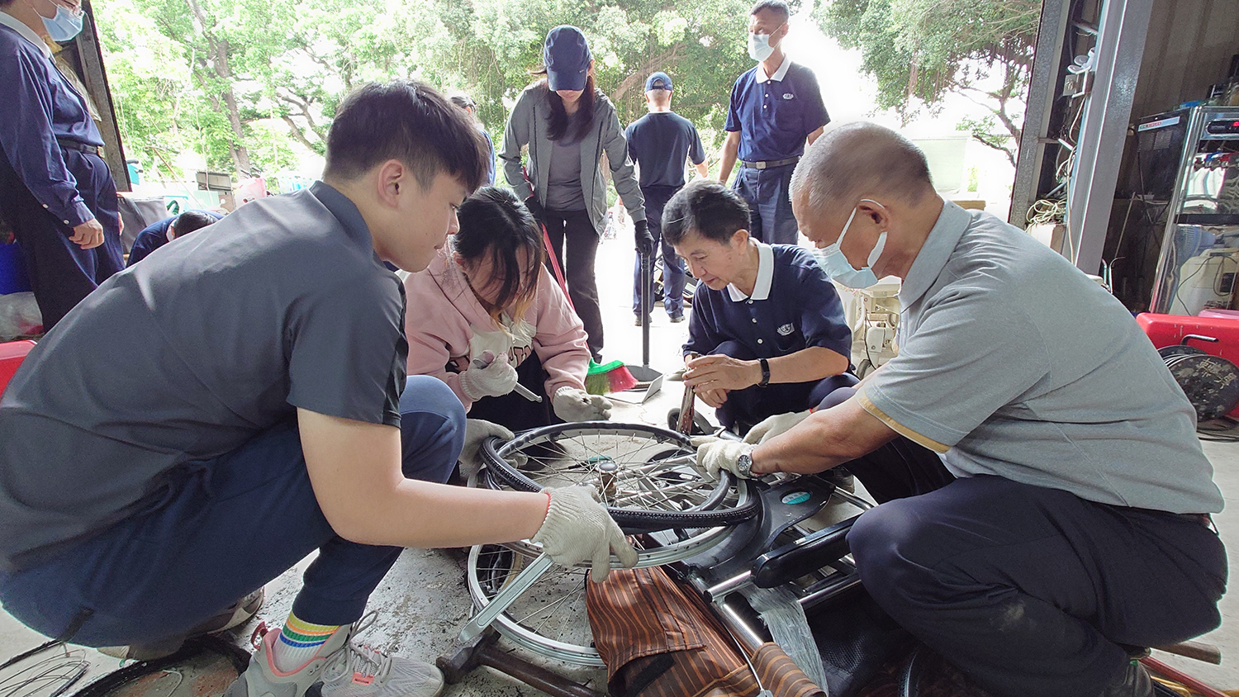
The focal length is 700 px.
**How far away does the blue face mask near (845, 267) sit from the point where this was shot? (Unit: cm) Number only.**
113.2

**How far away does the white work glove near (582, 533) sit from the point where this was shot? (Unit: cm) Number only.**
91.2

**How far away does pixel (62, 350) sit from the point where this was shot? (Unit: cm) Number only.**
78.0

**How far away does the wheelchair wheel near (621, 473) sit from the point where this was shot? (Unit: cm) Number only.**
139.9

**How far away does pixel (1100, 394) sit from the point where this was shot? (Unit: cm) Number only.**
89.7

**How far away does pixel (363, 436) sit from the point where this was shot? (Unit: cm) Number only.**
78.9

